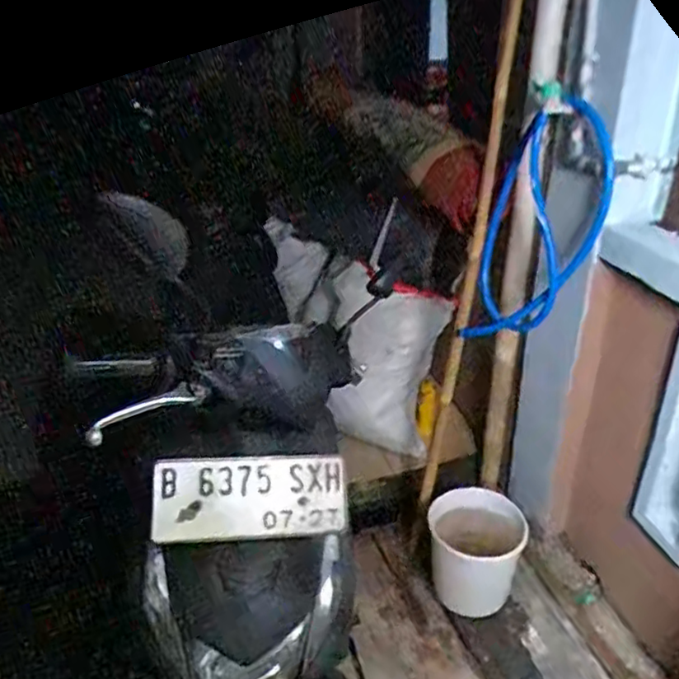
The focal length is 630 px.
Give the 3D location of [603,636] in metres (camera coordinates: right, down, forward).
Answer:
(0.713, 0.802, 1.712)

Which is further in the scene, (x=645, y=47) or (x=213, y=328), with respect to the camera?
(x=645, y=47)

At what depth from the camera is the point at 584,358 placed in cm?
163.8

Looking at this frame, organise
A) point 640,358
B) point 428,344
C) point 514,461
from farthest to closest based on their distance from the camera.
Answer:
point 428,344
point 514,461
point 640,358

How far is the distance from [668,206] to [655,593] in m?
1.030

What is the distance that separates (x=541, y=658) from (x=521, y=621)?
0.360ft

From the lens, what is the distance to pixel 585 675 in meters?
1.606

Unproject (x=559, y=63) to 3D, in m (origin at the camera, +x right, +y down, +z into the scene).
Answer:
(0.513, -0.643, 1.476)

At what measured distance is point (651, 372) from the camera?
1.601 metres

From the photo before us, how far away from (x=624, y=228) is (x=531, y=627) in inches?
42.31

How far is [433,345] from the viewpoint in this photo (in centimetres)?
226.0

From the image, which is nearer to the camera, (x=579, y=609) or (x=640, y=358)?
(x=640, y=358)

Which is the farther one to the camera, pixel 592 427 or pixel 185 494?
pixel 592 427

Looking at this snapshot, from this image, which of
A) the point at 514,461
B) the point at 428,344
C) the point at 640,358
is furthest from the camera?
the point at 428,344

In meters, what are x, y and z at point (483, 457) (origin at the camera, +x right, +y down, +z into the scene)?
(0.504, 0.415, 2.224)

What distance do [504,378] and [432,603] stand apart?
700 millimetres

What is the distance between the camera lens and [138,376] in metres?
0.801

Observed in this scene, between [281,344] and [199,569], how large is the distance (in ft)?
1.130

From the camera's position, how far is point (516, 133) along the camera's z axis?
1.598 metres

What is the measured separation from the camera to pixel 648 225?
4.632 ft

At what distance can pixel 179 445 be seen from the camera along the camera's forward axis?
93.5cm

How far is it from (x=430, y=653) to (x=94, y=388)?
1.234 m

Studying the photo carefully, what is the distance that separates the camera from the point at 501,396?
2.029 m
